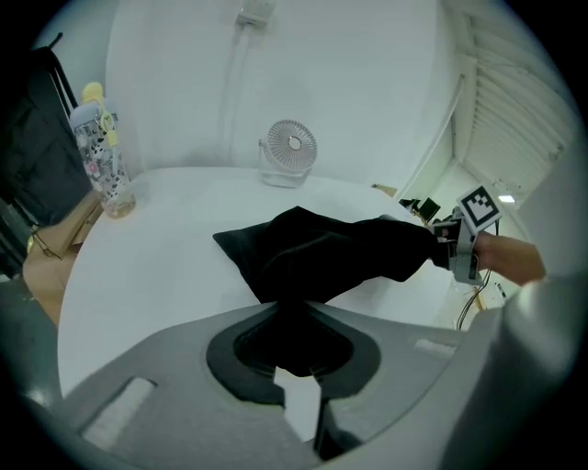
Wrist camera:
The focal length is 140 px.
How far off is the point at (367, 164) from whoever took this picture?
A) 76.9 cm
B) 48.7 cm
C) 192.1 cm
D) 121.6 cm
A
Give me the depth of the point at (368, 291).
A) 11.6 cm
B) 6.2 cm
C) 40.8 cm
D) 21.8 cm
D
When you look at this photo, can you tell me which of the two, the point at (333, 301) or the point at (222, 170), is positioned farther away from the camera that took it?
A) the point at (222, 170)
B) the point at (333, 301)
A
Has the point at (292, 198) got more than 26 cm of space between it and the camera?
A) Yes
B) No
A
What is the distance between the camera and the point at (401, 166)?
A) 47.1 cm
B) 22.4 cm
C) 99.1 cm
C
